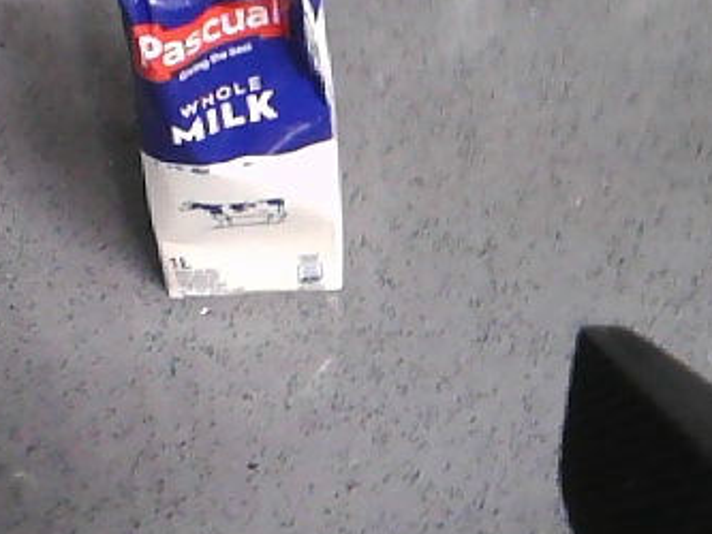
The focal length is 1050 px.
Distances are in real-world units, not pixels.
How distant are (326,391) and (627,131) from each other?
0.19m

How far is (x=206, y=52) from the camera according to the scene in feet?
1.05

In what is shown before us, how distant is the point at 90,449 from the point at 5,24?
245mm

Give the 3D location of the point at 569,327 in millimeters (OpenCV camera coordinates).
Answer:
(88, 24, 449)

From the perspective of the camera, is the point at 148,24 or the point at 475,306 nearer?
the point at 148,24

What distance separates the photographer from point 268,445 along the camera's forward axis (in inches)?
16.55

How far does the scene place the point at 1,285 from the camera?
45.5 centimetres

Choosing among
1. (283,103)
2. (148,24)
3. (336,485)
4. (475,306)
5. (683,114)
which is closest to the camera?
(148,24)

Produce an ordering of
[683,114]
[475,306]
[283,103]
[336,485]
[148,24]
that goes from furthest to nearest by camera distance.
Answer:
[683,114] > [475,306] > [336,485] > [283,103] > [148,24]

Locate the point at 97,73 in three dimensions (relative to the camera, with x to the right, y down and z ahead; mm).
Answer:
(-131, -97, 517)

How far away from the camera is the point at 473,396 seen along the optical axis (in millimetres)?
433

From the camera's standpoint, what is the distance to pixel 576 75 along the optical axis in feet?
1.70

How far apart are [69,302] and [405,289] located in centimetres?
14.5

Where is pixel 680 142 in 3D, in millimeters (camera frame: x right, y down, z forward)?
(151, -59, 498)

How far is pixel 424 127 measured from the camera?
502mm

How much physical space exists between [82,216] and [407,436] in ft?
0.58

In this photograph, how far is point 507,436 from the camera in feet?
1.39

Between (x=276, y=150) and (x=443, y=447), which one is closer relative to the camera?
(x=276, y=150)

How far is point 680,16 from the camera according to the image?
1.769 ft

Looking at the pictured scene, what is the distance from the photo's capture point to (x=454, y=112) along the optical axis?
50.7 cm

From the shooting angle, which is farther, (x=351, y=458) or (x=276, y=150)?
(x=351, y=458)

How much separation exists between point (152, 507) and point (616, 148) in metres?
0.26

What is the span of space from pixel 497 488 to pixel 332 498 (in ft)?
0.20
